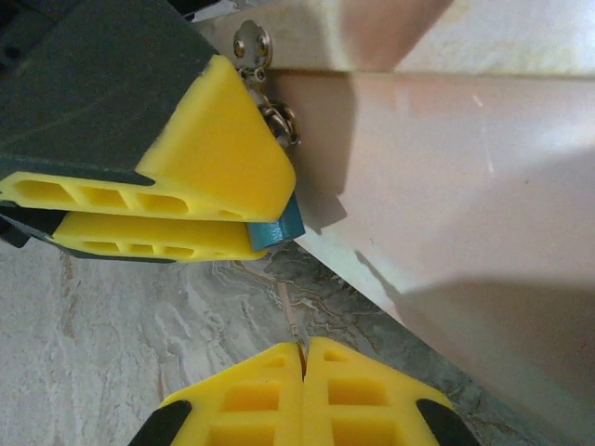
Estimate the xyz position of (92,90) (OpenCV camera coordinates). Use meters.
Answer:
(-0.040, -0.026, 0.070)

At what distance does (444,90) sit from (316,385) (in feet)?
0.191

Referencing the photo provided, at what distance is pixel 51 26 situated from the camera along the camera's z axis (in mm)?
72

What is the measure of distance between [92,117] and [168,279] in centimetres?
18.1

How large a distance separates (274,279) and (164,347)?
0.072m

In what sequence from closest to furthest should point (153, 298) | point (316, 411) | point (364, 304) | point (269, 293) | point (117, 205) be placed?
point (316, 411) → point (117, 205) → point (364, 304) → point (269, 293) → point (153, 298)

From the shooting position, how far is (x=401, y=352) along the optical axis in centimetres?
16.3

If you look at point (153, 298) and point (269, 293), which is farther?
point (153, 298)

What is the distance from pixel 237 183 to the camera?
0.083 meters

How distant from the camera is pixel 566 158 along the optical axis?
0.170ft

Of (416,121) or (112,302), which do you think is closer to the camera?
(416,121)

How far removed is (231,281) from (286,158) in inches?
5.39

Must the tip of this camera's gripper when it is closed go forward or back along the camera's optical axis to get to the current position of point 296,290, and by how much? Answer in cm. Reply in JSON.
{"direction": "forward", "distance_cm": 10.7}

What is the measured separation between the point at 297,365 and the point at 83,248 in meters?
0.080

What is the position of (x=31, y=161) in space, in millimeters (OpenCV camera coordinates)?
(-48, -11, 64)

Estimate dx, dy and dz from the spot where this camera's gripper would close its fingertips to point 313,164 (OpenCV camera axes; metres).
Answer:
(0.003, -0.053, 0.013)

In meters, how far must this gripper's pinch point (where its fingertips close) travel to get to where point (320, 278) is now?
0.109

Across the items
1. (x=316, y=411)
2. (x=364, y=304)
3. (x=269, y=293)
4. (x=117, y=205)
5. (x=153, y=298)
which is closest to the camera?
(x=316, y=411)

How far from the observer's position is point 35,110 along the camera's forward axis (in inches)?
2.60

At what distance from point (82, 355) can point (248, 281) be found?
10.8 centimetres

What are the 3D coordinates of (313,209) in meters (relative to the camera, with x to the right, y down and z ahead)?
(0.005, -0.005, 0.120)

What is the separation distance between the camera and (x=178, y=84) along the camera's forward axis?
0.249ft

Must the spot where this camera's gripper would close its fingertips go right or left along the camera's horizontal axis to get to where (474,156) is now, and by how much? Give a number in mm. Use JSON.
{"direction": "right", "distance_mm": 30}

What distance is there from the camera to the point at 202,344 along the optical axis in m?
0.195

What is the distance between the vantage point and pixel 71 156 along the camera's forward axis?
0.214 feet

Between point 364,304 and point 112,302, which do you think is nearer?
point 364,304

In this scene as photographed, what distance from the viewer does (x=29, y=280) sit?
275 millimetres
